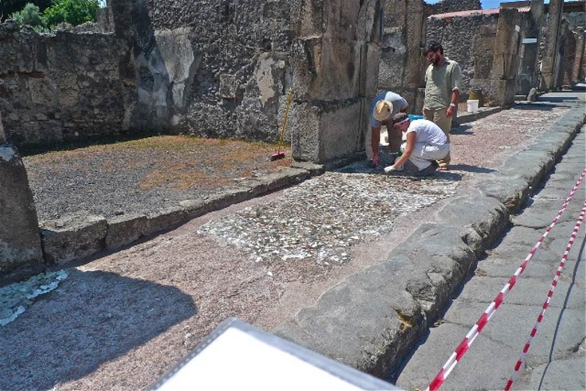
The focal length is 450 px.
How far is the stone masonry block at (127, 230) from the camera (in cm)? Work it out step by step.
Edge pixels: (106, 236), (148, 225)
Real span ≈ 32.1 cm
Span in the image = √((148 - 106)² + (236 - 225)²) = 43 px
Distance from the camera = focal length · real span / span in the image = 450 · 32.1 / 43 = 335.9 cm
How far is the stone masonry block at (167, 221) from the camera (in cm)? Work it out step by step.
Edge pixels: (148, 227), (187, 212)
Real span ≈ 33.5 cm
Span in the image = √((187 - 148)² + (227 - 212)²) = 42 px
Distance from the camera = focal length · real span / span in the image = 450 · 33.5 / 42 = 358.9 cm
